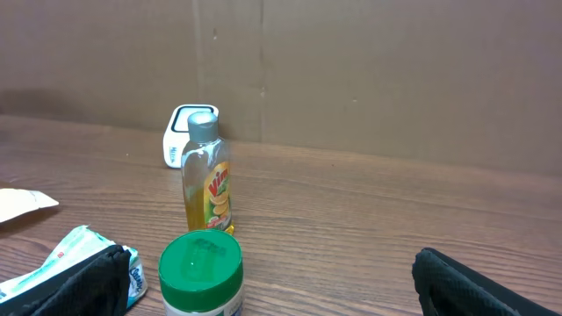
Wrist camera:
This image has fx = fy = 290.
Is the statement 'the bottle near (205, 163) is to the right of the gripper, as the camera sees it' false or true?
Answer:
False
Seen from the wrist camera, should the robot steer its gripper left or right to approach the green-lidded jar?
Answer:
Left
